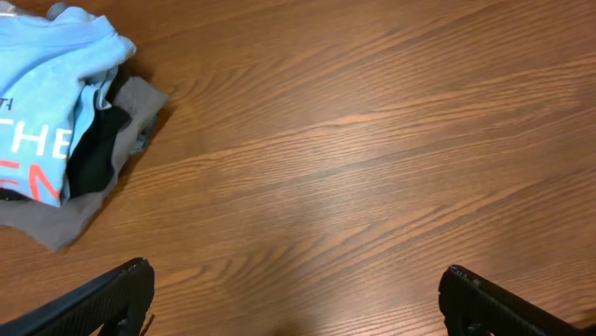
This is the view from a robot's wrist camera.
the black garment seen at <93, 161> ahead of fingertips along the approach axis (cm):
27.6
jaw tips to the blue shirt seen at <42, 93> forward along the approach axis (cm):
26.2
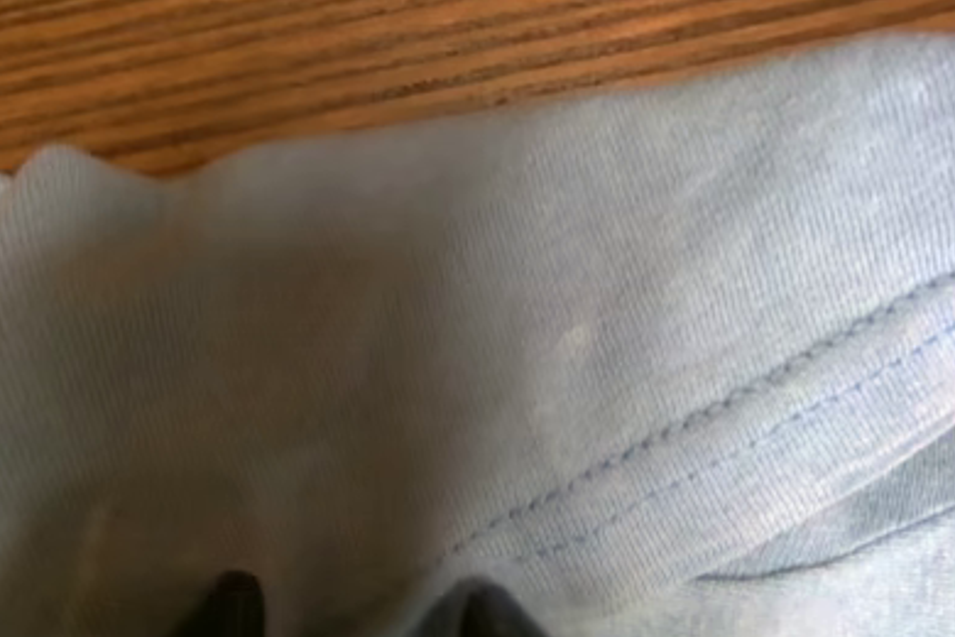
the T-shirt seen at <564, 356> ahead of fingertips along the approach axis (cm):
1.2
